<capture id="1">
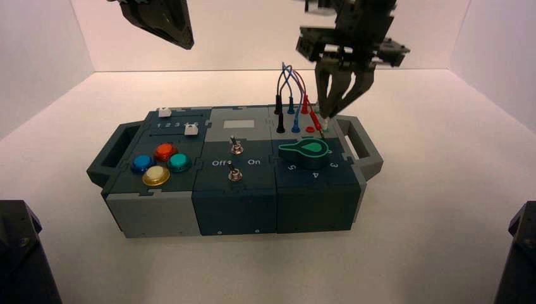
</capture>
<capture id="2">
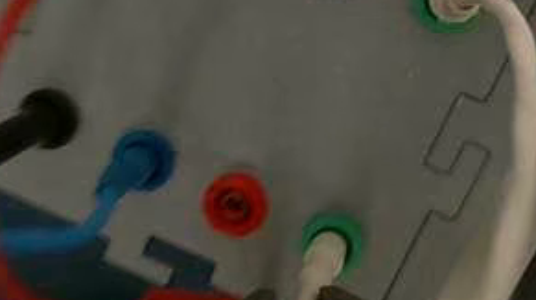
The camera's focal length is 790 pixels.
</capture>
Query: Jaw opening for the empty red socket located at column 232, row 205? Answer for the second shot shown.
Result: 1.4 cm
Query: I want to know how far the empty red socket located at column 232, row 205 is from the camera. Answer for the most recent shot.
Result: 16.3 cm
